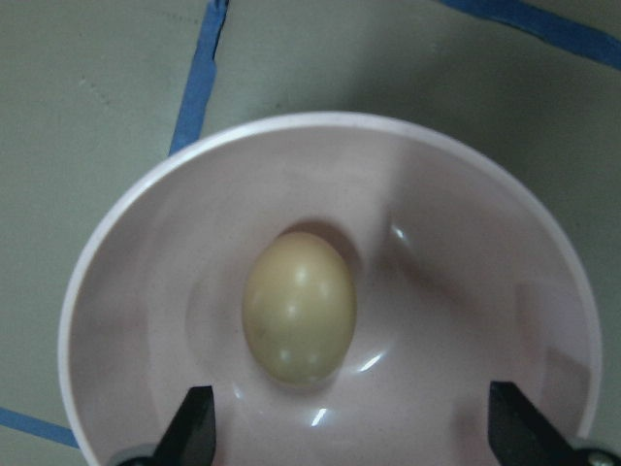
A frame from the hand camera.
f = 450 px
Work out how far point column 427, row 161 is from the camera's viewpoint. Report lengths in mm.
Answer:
120 mm
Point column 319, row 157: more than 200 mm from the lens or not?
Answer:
no
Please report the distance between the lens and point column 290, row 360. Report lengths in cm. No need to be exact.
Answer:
16 cm
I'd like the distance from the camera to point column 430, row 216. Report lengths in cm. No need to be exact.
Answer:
16 cm
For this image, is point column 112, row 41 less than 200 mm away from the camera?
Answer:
yes
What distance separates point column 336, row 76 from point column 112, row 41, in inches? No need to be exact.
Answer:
3 in
